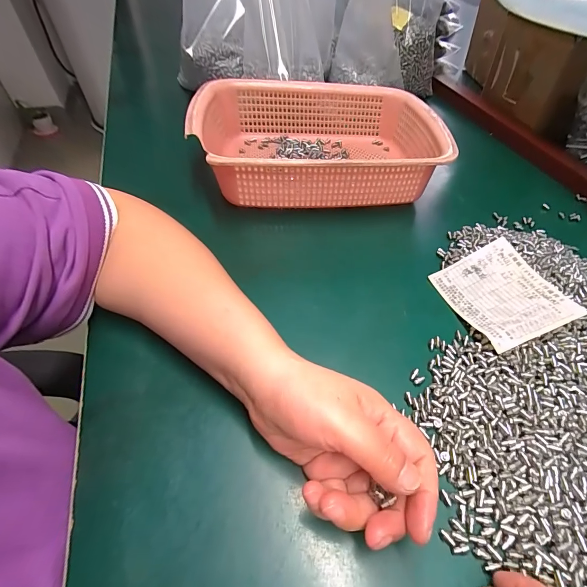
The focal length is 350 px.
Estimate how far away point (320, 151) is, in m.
0.409
